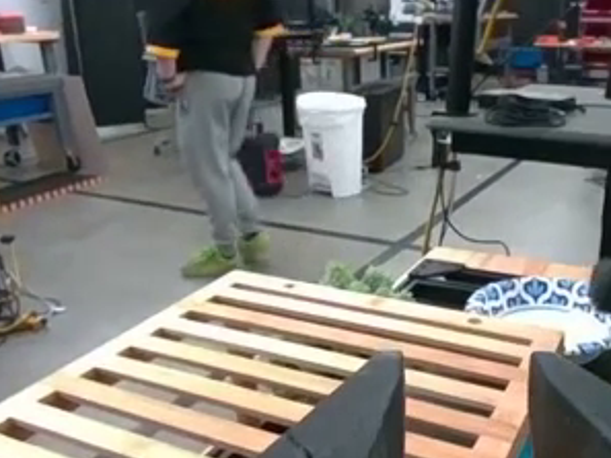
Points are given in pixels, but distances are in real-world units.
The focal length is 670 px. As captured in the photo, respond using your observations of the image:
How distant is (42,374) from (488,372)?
236.7 cm

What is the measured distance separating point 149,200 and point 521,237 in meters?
2.362

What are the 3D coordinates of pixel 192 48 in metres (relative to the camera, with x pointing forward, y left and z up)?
(2.703, 0.422, 0.696)

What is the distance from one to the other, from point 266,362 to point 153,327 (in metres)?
0.089

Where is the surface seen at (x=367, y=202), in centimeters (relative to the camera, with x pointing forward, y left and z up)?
(409.7, -39.0, 16.2)

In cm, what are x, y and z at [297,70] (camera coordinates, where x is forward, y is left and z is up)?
(512.6, 4.0, 118.2)

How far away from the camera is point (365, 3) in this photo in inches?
225.16

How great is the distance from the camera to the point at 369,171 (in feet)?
15.279

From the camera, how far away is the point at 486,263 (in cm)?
90.9

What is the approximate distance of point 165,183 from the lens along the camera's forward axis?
474.5 centimetres

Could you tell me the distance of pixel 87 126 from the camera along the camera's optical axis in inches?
194.16

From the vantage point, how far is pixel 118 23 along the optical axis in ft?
17.637

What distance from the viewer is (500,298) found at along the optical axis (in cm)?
77.1

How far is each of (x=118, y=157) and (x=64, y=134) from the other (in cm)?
64.6

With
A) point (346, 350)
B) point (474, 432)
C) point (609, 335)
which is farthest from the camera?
point (609, 335)

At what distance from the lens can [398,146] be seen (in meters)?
4.933

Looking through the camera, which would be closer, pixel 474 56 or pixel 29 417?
pixel 29 417

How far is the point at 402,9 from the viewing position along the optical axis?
18.891 ft

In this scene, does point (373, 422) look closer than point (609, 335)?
Yes

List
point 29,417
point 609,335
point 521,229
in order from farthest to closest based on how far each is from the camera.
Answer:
point 521,229 > point 609,335 > point 29,417

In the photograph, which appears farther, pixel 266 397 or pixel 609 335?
pixel 609 335

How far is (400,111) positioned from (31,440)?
15.656 feet

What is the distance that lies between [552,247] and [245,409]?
9.807 feet
